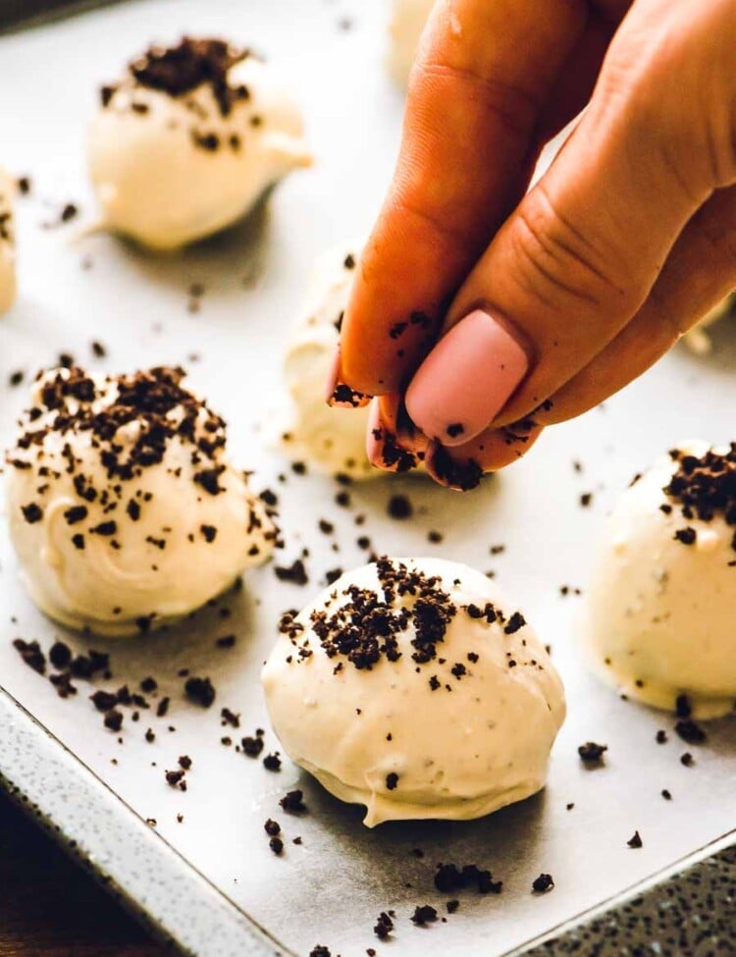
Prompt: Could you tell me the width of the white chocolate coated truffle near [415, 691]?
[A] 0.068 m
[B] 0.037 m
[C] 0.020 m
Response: B

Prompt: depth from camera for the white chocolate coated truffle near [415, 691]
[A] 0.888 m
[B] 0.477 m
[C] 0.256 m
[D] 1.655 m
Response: C

